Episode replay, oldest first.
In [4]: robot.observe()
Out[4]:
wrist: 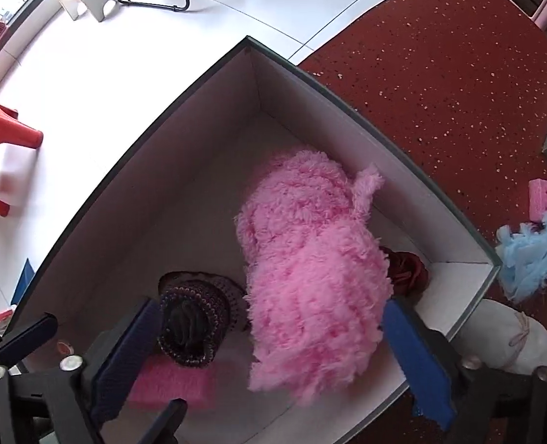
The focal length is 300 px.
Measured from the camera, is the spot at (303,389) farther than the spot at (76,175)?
no
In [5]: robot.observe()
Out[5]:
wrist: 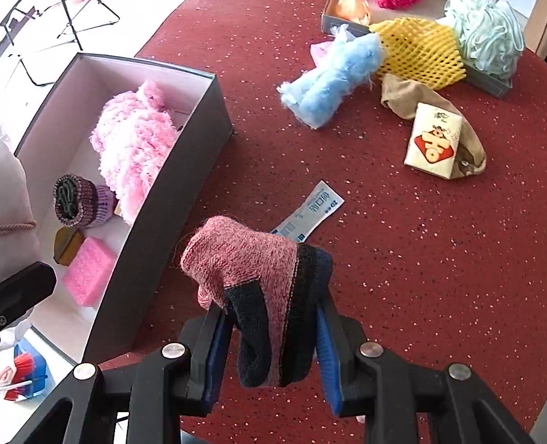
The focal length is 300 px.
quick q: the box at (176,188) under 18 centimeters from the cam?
no
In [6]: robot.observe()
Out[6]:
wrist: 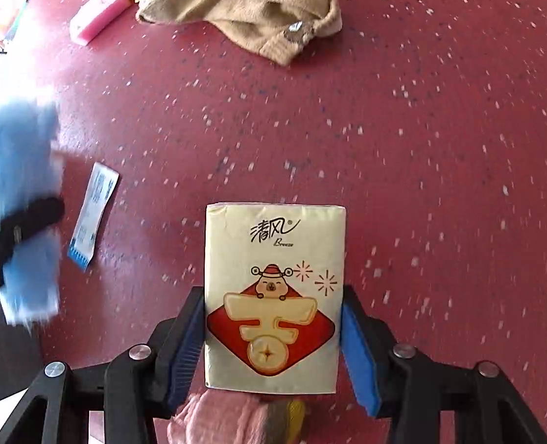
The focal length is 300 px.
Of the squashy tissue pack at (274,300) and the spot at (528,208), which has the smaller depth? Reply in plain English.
The squashy tissue pack at (274,300) is nearer the lens.
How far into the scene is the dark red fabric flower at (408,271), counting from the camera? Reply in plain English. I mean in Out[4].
Looks like 19.4 centimeters.
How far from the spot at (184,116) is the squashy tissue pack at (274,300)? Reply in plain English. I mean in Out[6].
I get 15.1 centimeters.
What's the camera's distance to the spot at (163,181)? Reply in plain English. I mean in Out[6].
Roughly 20.0 centimeters.
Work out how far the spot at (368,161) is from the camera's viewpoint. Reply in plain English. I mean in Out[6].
Maybe 16.5 centimeters.
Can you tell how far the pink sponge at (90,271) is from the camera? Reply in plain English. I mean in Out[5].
The camera is 27.4 centimeters from the pink sponge at (90,271).
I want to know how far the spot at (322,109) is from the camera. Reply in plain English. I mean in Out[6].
Depth: 17.1 centimeters.
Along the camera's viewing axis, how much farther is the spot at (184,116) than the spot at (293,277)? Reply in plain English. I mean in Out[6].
I'd say 9.2 centimeters.
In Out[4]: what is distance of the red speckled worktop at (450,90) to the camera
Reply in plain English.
About 23.8 centimeters from the camera.
